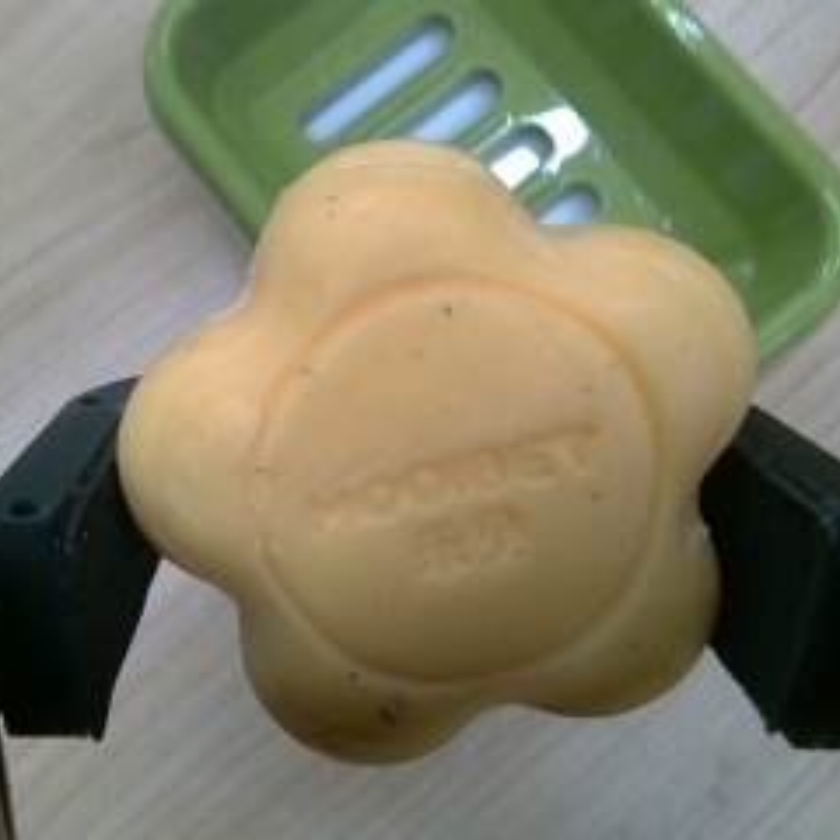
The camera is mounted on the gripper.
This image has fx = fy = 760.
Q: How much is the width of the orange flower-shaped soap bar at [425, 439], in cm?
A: Looks like 6.0 cm.
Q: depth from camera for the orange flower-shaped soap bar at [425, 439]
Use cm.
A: I'd say 6.4 cm.
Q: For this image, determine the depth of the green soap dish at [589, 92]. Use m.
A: Looks like 0.156 m.
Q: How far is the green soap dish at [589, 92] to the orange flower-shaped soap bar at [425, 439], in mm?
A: Close to 124 mm.
